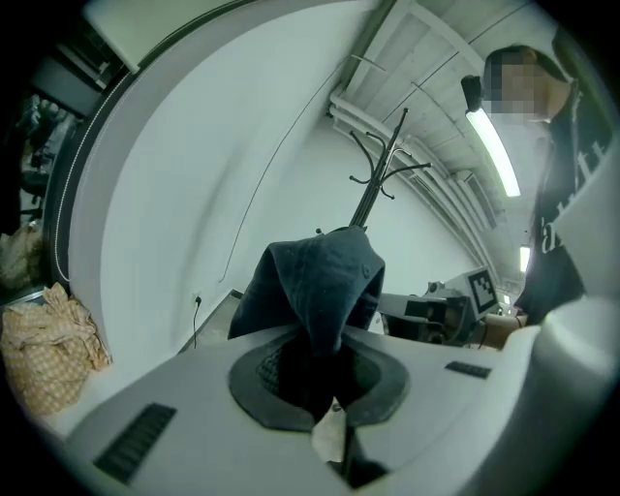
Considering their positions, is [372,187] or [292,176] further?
[292,176]

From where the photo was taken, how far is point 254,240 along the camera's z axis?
1650 mm

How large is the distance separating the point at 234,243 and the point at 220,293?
0.56 metres

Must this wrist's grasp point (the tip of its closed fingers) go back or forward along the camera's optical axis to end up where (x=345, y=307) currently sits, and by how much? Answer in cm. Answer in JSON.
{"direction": "back", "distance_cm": 2.8}

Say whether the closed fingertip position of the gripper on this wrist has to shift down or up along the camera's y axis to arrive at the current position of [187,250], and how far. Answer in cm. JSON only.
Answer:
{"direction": "up", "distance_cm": 4.6}

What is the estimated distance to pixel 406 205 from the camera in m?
1.90

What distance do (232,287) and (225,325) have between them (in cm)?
58.4

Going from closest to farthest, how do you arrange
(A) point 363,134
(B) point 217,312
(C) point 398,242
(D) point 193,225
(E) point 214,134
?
(E) point 214,134
(D) point 193,225
(B) point 217,312
(A) point 363,134
(C) point 398,242

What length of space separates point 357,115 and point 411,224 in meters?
1.64

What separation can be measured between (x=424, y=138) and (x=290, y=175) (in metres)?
1.80

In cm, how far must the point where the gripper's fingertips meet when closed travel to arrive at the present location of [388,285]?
227.7

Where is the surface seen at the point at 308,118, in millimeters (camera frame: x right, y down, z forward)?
(-26, -1200, 1084)

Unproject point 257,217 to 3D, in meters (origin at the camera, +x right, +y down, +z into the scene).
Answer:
(-0.531, -0.307, 1.369)

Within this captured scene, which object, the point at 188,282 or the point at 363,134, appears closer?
the point at 188,282

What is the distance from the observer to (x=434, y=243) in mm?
2068

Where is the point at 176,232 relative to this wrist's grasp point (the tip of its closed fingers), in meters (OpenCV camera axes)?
(-0.458, -0.109, 0.276)

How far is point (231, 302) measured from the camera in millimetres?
1536

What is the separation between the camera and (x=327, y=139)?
63.54 inches

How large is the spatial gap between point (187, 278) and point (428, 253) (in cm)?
296.2

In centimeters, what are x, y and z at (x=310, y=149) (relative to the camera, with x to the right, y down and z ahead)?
(-1.0, -122.5, 160.3)

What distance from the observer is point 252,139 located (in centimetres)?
55.0

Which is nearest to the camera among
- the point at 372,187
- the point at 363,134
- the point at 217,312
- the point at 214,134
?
the point at 214,134

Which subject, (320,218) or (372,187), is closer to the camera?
(372,187)

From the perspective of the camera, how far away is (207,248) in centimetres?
67.5

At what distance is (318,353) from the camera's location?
0.254 feet

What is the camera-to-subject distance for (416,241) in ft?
6.55

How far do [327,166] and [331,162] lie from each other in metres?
0.08
